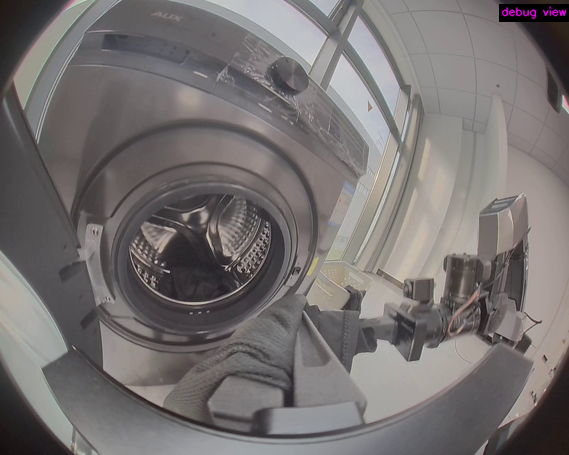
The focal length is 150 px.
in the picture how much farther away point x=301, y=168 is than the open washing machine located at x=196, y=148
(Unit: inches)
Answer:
Looks like 3.7 inches.
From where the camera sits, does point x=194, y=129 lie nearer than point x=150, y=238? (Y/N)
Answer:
Y.
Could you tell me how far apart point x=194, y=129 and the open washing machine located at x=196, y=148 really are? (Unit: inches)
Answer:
Roughly 0.9 inches in a straight line.
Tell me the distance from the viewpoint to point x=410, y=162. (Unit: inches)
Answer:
I'd estimate 65.9 inches.
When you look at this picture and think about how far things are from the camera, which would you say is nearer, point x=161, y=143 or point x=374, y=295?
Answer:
The nearer one is point x=161, y=143.
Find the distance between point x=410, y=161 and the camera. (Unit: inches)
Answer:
Approximately 64.9 inches.
